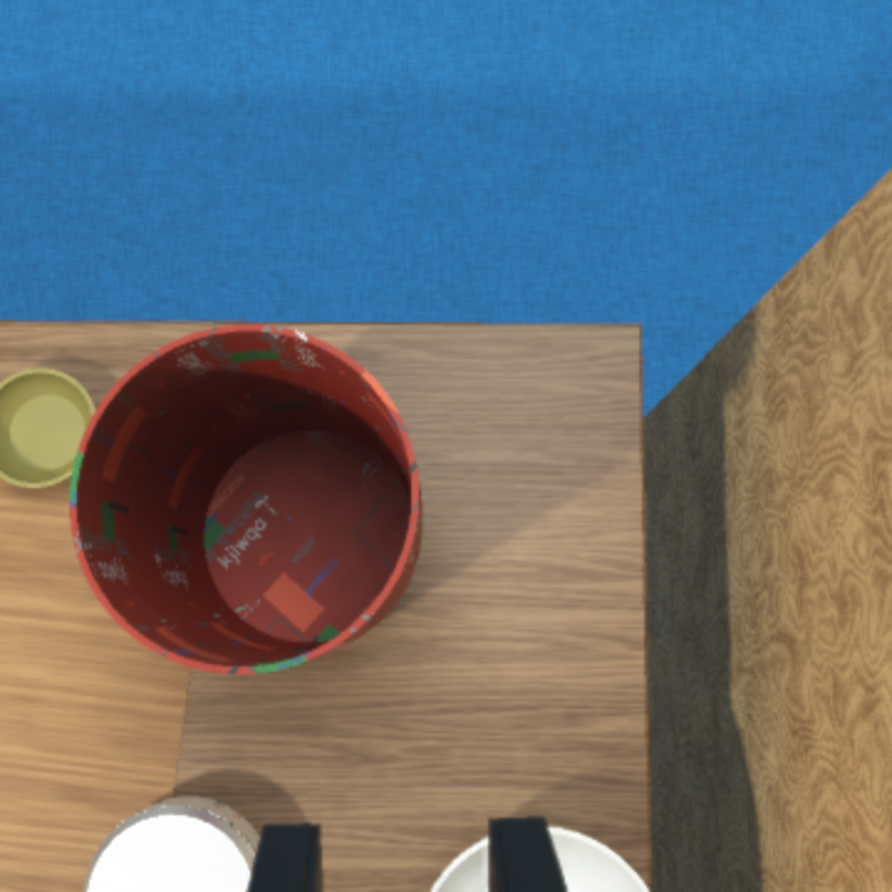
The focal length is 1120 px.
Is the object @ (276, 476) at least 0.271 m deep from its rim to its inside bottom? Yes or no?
no
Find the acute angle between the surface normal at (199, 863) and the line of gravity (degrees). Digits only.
0
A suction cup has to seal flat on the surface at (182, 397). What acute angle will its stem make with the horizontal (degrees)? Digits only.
1
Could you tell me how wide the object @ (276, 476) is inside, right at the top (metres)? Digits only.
0.115
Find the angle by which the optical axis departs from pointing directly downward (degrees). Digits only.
9
